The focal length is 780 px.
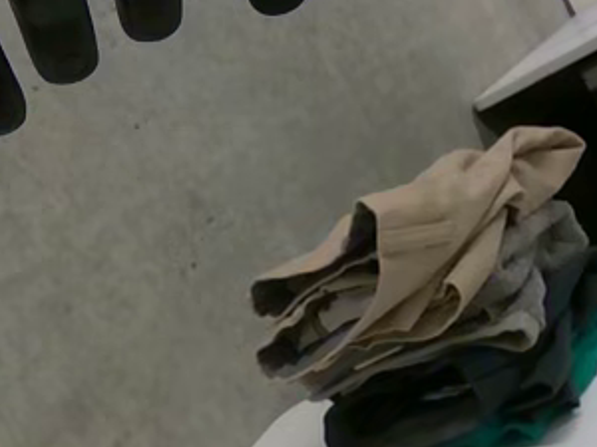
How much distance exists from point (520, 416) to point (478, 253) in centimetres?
12.7

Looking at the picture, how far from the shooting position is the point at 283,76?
4.026ft

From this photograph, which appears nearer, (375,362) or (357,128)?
(375,362)

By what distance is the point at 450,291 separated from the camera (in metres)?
0.51

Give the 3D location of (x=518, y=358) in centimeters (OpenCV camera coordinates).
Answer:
(15.0, 9.3, 52.7)

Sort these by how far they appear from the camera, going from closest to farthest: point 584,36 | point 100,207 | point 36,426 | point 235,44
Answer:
point 36,426 < point 100,207 < point 235,44 < point 584,36

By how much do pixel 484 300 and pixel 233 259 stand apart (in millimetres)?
506

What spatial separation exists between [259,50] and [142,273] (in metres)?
0.47

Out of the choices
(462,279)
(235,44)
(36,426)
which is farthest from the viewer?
(235,44)

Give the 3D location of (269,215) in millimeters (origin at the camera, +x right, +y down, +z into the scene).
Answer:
(-40, -9, 1077)

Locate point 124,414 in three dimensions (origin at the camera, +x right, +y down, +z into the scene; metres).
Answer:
(-0.178, 0.195, 0.780)

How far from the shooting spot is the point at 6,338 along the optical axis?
0.72 m

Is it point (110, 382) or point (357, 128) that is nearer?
point (110, 382)

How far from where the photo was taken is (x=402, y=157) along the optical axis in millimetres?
1424

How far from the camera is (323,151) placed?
1.23 m

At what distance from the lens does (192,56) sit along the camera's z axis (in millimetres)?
1075

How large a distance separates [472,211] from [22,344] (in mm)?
447

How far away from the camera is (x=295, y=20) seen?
4.301 feet

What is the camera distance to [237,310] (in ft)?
3.15

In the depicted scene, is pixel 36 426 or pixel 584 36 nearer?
pixel 36 426

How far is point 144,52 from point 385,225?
2.061ft

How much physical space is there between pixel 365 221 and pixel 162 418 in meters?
0.41

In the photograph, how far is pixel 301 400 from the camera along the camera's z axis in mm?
986
